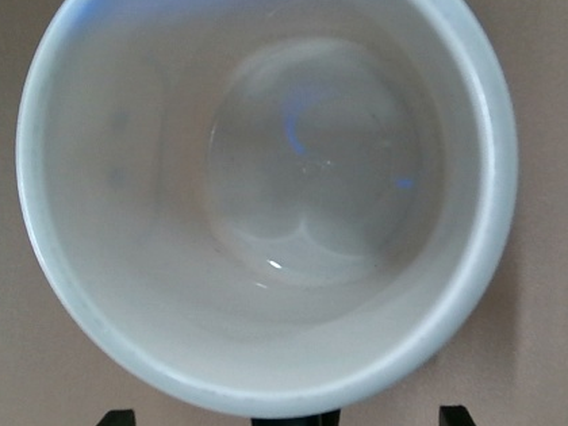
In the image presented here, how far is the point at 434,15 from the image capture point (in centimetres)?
9.4

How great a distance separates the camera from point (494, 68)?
93mm

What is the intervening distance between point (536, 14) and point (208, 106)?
0.111 m

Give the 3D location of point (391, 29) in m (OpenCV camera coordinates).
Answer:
(0.025, -0.042, 0.120)

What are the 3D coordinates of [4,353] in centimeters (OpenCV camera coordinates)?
(-11.0, 5.6, 21.3)

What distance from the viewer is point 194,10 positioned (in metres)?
0.130

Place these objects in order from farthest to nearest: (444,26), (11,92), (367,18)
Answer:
(11,92), (367,18), (444,26)

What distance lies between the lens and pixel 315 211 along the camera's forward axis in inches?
7.17

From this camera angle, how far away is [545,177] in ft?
0.544

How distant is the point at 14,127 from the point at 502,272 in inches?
7.24

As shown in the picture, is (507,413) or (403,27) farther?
(507,413)

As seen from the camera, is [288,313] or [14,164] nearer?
[288,313]

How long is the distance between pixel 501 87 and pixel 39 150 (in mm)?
89

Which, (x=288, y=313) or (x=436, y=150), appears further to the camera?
(x=436, y=150)

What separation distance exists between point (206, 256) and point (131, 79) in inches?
2.32

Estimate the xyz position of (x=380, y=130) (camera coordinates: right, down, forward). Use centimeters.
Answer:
(3.3, -2.8, 17.5)

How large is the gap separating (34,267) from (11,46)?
82 millimetres

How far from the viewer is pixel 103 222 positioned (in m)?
0.122

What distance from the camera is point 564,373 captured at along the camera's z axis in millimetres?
170

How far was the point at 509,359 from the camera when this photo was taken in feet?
0.570

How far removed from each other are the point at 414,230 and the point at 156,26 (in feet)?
0.333

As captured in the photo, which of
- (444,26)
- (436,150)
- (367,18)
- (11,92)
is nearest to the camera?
(444,26)

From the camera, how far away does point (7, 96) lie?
0.660ft
